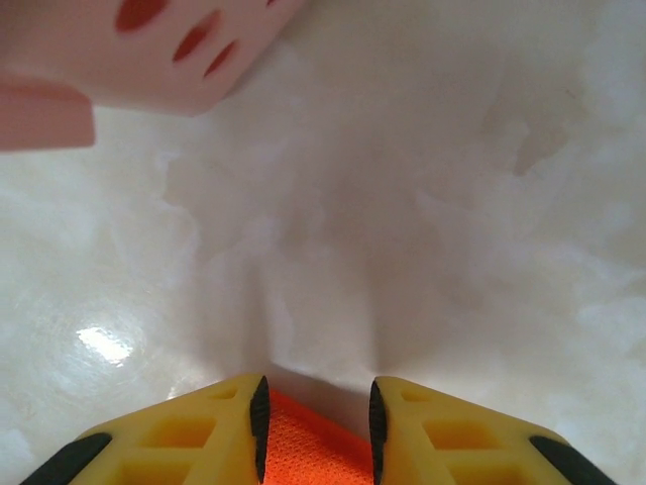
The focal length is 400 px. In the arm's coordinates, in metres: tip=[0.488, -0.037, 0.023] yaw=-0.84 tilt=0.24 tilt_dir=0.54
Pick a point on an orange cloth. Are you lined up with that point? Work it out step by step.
Orange cloth: pixel (310, 452)
Where the gripper would land: (318, 375)
Offset right in the image ~ -0.002 m
Offset up in the image ~ -0.020 m
Image right, in the arm's axes = (cos(yaw), sin(yaw)) = (cos(-0.84), sin(-0.84)) = (0.667, -0.745)
Image up, in the arm's axes = (-sin(yaw), cos(yaw)) = (0.745, 0.667)
Move = offset right * image right + offset up * image up = -0.002 * (0.667, -0.745) + (-0.020) * (0.745, 0.667) = (-0.016, -0.012) m
Target = tip + move = (0.488, -0.037) + (-0.016, -0.012) = (0.472, -0.049) m
Length of the move = sqrt((-0.016)**2 + (-0.012)**2) = 0.02000 m
Lined up (within 0.02 m)? 0.02000 >= 0.02, so no
